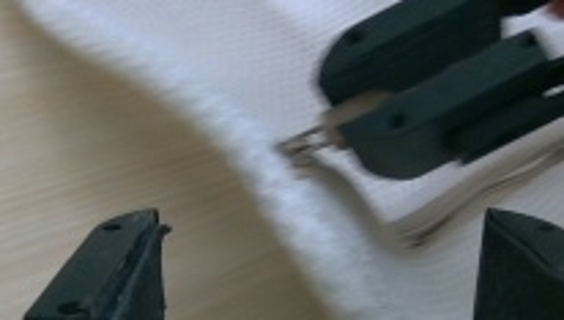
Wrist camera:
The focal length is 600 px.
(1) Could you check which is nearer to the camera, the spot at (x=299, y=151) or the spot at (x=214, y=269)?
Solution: the spot at (x=299, y=151)
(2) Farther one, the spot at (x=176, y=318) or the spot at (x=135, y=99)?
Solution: the spot at (x=135, y=99)
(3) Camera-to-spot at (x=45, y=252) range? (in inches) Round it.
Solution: 6 inches
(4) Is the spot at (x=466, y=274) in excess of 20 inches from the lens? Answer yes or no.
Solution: no
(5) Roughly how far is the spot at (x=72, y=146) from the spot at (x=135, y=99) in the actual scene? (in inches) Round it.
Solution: 1 inch
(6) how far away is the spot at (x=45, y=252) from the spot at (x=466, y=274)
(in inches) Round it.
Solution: 5 inches
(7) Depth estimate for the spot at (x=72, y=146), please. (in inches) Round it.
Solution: 7 inches
